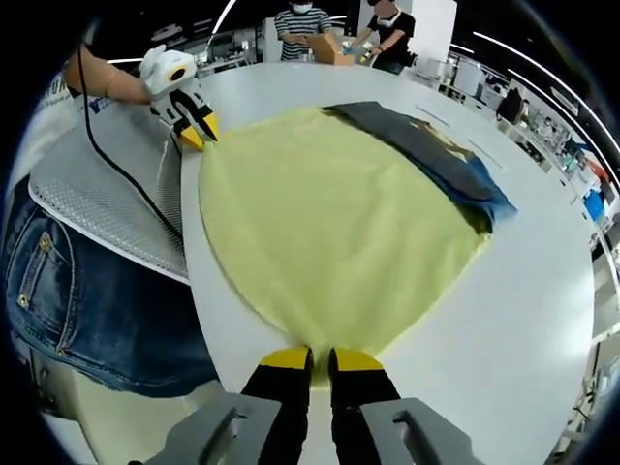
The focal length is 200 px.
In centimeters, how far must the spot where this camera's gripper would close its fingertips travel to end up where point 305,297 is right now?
3.2

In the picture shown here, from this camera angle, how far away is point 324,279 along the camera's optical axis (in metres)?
0.139

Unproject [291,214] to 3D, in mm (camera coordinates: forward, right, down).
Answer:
(170, -23, -31)

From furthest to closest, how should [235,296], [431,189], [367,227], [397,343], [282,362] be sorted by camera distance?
[431,189]
[367,227]
[235,296]
[397,343]
[282,362]

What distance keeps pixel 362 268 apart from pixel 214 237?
0.413 feet

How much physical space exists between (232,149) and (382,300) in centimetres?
25.3

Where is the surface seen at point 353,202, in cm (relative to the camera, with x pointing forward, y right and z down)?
(17.8, 3.1, -4.3)

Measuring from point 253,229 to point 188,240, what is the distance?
2.66 inches

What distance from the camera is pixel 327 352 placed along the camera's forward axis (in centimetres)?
11.5

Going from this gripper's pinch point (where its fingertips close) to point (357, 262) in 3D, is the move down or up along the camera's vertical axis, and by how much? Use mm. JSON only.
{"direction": "up", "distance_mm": 47}

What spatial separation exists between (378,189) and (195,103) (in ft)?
0.992

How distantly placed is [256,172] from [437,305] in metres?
0.210

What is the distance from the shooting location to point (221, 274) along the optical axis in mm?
145

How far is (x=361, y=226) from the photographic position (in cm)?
16.3

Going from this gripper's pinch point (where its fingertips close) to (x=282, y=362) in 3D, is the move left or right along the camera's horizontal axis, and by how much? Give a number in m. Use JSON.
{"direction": "left", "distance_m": 0.029}

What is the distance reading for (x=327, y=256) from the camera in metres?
0.148

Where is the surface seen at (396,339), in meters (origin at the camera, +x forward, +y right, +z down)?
(0.116, 0.050, 0.057)

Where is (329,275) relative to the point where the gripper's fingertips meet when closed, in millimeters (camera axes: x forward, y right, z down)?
(13, -3, -38)

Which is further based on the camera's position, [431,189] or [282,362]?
[431,189]

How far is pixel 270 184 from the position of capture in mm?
191

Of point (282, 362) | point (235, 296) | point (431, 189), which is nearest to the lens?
point (282, 362)

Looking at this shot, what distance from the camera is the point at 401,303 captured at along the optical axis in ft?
0.420

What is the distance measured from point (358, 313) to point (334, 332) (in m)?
0.020

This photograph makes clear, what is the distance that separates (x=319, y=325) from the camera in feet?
0.406

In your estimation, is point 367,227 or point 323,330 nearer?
point 323,330

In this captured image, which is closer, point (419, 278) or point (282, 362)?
point (282, 362)

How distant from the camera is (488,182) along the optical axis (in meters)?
0.228
